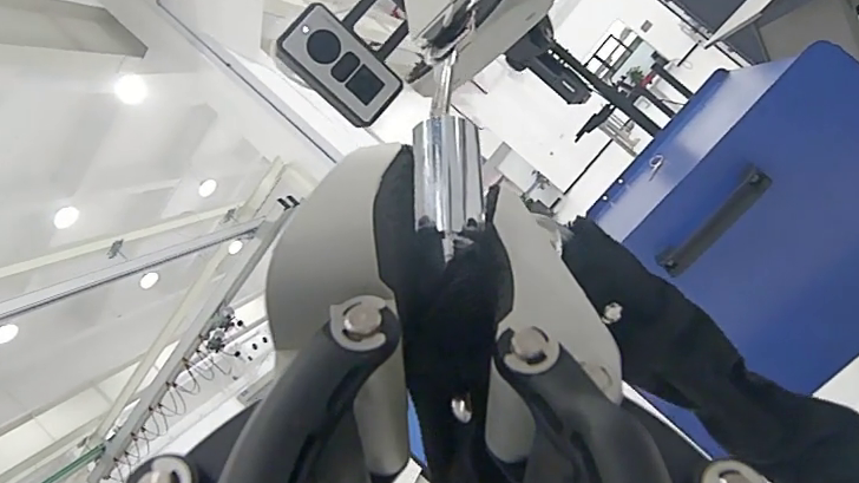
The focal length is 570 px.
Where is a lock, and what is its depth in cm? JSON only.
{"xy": [451, 170], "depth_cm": 12.6}
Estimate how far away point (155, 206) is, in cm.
599.1
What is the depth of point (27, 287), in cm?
491.3
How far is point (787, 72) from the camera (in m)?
0.555
